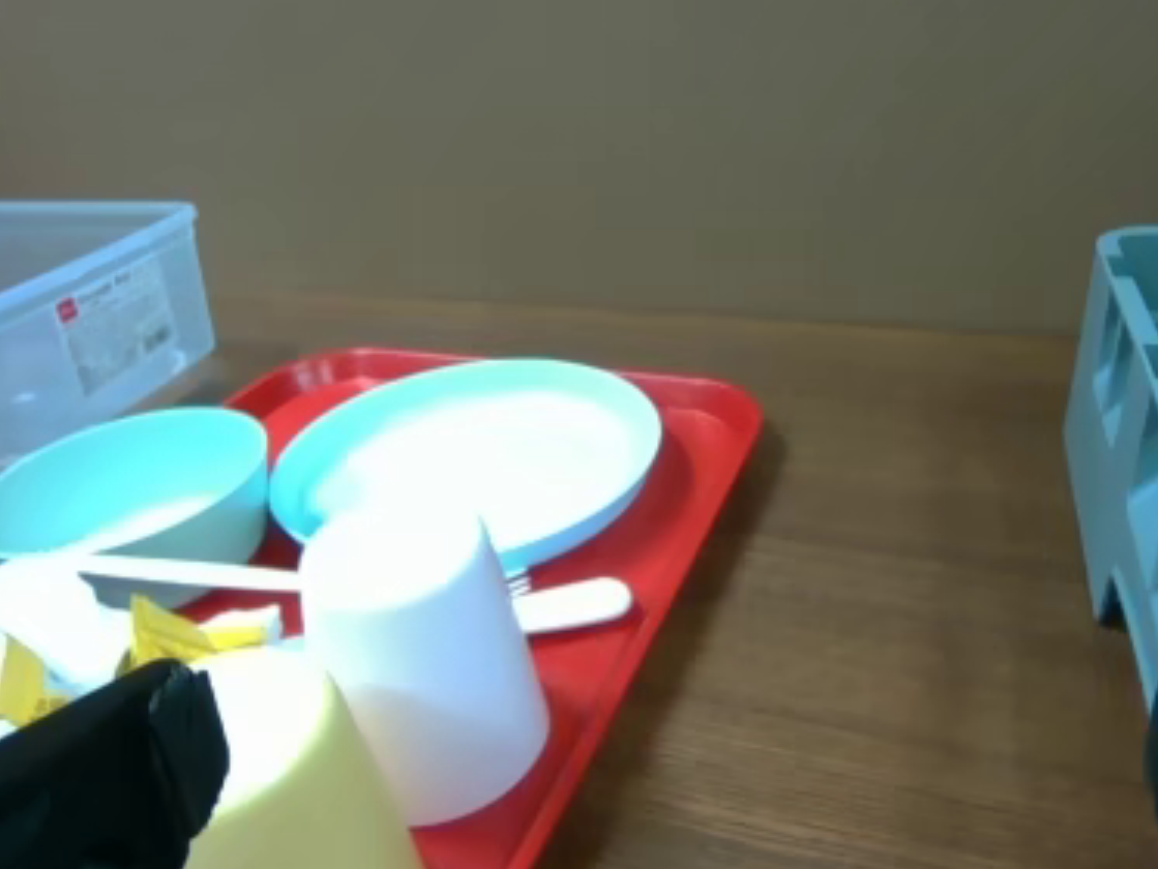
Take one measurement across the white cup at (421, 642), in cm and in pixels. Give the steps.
Physical size ≈ 10.0 cm
Edge pixels: (360, 509), (494, 799)
Size in the image = √((494 − 360)² + (799 − 509)²) = 319 px
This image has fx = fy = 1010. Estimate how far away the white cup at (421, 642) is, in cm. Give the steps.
Distance = focal length × physical size / size in the image = 1010 × 10.0 / 319 = 31.7 cm
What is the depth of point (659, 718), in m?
0.350
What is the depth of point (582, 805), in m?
0.318
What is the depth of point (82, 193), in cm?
79.8
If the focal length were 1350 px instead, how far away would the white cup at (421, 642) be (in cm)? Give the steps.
Distance = focal length × physical size / size in the image = 1350 × 10.0 / 319 = 42.3 cm
